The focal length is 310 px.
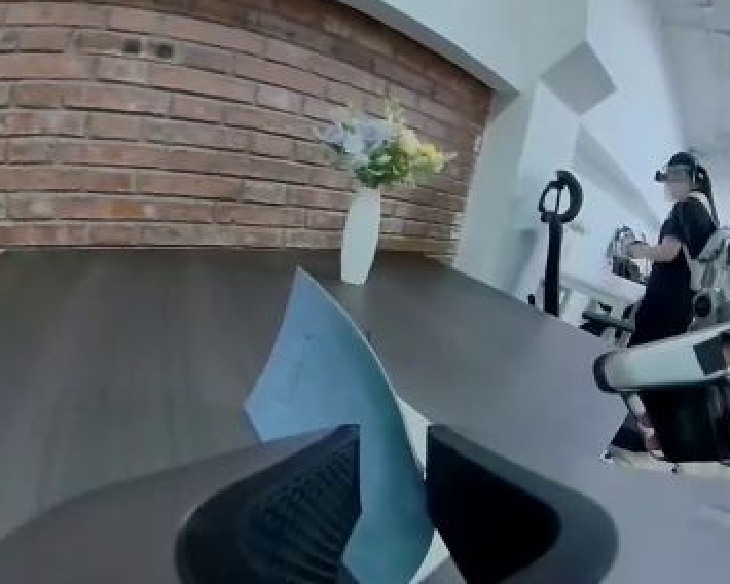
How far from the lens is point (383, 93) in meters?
0.801

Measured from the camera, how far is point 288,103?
0.691 meters

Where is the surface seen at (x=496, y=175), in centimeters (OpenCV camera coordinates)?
(47.9, -42.8, 104.1)

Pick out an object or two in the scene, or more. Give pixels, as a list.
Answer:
- red brick wall (35,112)

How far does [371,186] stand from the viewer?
0.604m

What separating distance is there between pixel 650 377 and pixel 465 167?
1.099m

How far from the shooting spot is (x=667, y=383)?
13.0 centimetres

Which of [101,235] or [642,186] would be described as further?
[642,186]

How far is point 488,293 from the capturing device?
794 mm

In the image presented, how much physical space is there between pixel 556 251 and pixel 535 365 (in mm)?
472

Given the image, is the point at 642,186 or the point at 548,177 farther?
the point at 642,186

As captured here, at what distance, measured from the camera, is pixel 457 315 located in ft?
2.002

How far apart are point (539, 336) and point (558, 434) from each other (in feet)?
1.015

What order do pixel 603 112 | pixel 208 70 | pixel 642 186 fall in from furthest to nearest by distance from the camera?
1. pixel 642 186
2. pixel 603 112
3. pixel 208 70

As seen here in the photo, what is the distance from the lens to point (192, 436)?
24.0cm

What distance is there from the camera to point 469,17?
0.682 metres

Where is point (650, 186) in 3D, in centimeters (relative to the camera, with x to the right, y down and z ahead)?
(255.7, -95.1, 207.5)

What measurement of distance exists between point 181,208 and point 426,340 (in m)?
0.614
